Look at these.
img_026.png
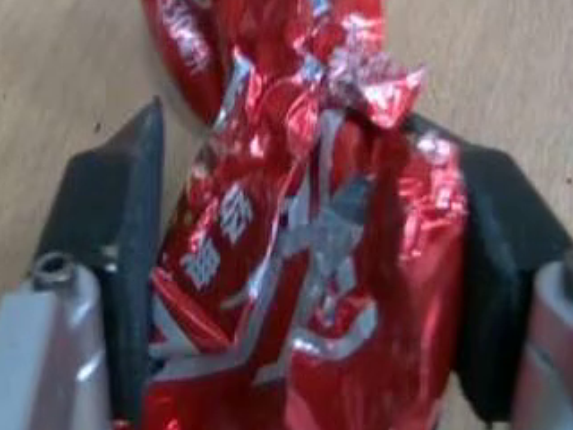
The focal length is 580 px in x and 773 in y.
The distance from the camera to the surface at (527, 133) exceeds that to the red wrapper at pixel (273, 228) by 65 mm.
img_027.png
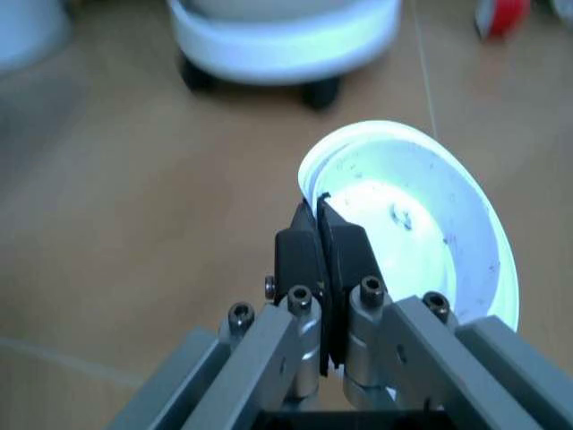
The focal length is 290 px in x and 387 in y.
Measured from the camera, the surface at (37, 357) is 296 mm away.
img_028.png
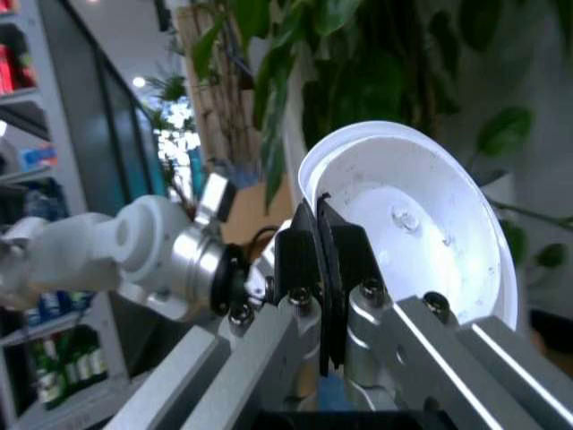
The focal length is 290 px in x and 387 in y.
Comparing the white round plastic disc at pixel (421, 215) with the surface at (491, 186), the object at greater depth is the surface at (491, 186).
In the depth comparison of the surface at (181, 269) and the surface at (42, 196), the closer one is the surface at (181, 269).
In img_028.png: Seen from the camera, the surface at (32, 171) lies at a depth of 1254 mm.
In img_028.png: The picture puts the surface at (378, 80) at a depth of 495 mm.
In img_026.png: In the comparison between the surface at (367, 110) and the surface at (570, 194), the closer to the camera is the surface at (367, 110).
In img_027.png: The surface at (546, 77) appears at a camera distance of 511 mm.
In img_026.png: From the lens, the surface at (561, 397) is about 93 mm away.
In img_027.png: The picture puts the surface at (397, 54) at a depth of 593 mm.
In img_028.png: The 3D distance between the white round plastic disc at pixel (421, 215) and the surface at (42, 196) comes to 1703 mm.
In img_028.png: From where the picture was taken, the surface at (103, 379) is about 1322 mm away.
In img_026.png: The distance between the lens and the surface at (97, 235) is 92 mm.
